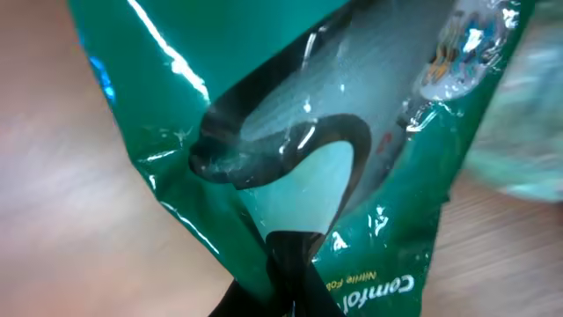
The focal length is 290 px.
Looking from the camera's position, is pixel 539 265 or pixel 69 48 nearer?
pixel 69 48

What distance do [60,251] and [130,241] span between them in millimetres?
57

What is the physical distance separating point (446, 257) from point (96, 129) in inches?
11.49

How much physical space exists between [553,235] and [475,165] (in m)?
0.094

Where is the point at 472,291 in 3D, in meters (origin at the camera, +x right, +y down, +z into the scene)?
(0.162, 0.111, 0.236)

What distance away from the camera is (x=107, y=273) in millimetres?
229

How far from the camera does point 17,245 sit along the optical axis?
0.734 ft

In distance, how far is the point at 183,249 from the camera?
22.7 cm

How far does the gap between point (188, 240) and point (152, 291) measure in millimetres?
54

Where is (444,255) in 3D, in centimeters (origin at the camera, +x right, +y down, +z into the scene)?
(13.5, 8.0, 23.1)

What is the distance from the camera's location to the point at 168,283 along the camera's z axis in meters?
0.231

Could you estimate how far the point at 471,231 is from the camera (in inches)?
8.96

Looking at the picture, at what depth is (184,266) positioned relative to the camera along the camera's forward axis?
9.01 inches

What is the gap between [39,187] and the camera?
217mm

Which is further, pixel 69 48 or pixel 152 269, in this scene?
pixel 152 269

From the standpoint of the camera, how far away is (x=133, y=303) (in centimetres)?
23.3

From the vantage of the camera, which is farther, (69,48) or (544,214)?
(544,214)

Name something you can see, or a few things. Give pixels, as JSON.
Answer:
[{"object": "packet", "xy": [299, 132]}]
